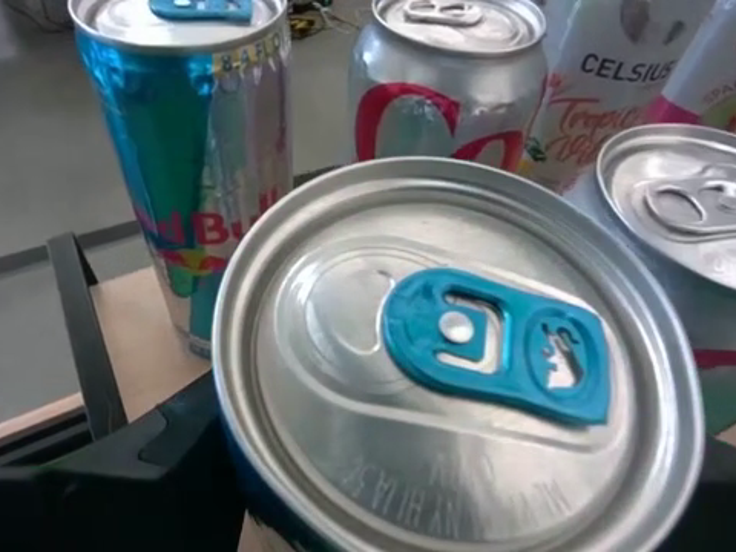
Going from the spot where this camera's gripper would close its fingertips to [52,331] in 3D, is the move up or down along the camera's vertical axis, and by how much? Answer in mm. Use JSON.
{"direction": "down", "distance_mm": 132}

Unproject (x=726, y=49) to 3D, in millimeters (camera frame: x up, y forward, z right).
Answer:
(105, 240, 166)

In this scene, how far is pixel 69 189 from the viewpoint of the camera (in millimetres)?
1649

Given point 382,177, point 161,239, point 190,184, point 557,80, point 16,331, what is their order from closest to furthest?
point 382,177
point 190,184
point 161,239
point 557,80
point 16,331

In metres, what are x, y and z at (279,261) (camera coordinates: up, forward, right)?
(0.002, 0.078, -0.014)

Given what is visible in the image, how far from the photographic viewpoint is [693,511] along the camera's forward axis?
55 millimetres

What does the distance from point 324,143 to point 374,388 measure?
199.0 centimetres

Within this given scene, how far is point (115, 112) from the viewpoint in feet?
0.401

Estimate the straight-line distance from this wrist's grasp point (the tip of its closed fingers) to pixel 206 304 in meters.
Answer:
0.090

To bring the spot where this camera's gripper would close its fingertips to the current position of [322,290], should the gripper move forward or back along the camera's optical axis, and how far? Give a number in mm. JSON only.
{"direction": "back", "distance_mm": 36}

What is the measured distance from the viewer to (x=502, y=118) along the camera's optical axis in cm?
15.4

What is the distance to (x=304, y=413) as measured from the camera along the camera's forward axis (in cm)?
6.4

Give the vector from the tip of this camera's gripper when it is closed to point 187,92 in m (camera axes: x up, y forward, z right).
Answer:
(0.063, 0.005, -0.046)

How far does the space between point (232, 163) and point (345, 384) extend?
3.49 inches

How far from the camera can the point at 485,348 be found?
0.069 metres

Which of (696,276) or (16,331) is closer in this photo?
(696,276)

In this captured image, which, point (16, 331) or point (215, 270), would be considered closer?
point (215, 270)

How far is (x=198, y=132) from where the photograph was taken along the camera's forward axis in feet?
0.403

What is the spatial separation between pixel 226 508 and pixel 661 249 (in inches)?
3.50

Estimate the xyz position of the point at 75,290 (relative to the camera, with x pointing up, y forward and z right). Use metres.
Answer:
(-0.006, 0.182, -0.112)

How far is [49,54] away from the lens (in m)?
2.179

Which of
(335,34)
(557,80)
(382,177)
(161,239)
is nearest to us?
(382,177)

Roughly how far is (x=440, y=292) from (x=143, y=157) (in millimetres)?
97

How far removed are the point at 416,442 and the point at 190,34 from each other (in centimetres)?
10.3

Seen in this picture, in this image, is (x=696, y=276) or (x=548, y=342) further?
(x=696, y=276)

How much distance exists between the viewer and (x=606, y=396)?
0.066 meters

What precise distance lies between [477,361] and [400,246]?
23mm
